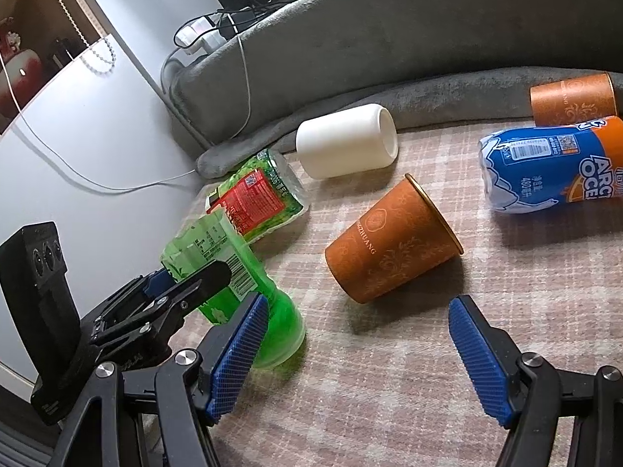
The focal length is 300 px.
1. Is the 90 millimetres finger gap wide enough to fit the orange cup near (402, 238)?
(1) No (2) Yes
2
2. With respect to the white cup near (350, 141), what is the relative position of the orange cup near (402, 238) along the camera's left/right, up/down and forward/back axes?
(1) right: 36 millimetres, down: 91 millimetres and back: 105 millimetres (2) left: 36 millimetres, up: 91 millimetres and back: 105 millimetres (3) right: 36 millimetres, up: 91 millimetres and back: 105 millimetres (4) left: 36 millimetres, down: 91 millimetres and back: 105 millimetres
1
